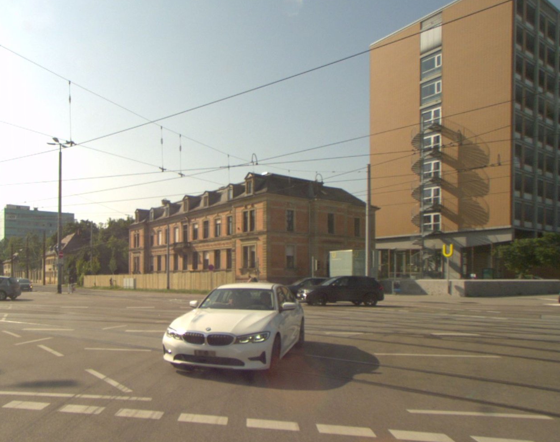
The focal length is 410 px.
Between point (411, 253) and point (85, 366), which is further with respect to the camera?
point (411, 253)

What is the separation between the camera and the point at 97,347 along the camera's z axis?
863 centimetres

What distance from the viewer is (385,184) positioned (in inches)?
2769

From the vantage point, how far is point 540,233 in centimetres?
6724

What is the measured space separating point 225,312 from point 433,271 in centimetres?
5770

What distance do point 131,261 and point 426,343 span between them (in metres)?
66.3

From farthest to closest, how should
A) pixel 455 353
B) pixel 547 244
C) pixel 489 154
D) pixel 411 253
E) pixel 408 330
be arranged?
pixel 411 253, pixel 489 154, pixel 547 244, pixel 408 330, pixel 455 353

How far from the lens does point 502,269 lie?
6125 cm

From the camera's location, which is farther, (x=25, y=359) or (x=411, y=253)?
(x=411, y=253)

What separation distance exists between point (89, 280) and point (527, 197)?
6794 cm

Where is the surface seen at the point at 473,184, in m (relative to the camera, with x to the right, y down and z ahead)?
(23.04, -3.95, 62.09)

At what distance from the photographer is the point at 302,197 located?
50722 millimetres

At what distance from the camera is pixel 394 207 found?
68831mm

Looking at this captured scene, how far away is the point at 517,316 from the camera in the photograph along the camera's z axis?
67.5ft

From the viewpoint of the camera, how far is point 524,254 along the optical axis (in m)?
56.0

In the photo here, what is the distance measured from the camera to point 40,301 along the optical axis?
72.5 ft

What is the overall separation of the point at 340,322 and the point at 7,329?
11.8 m

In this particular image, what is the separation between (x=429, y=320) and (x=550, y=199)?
193ft

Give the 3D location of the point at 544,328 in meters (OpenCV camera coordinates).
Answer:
(8.41, 3.77, 16.29)

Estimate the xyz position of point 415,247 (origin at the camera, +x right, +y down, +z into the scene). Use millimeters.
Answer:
(18011, 4265, 66354)

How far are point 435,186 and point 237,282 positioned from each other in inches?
1260

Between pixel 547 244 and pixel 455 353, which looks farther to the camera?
pixel 547 244

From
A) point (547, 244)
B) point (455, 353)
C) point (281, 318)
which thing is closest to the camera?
point (281, 318)
